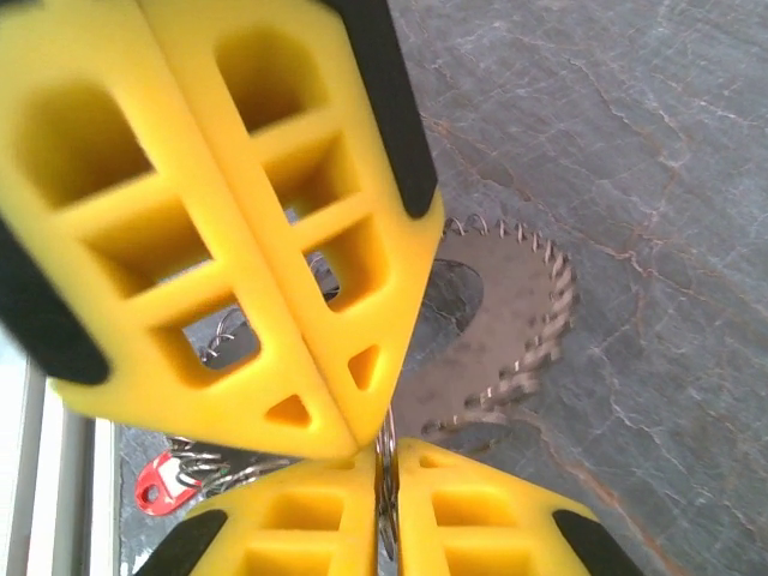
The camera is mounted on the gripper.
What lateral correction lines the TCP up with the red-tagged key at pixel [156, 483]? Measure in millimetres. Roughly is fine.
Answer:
left: 93 mm
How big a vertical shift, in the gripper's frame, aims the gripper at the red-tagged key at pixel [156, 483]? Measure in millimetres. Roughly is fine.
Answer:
down: 79 mm
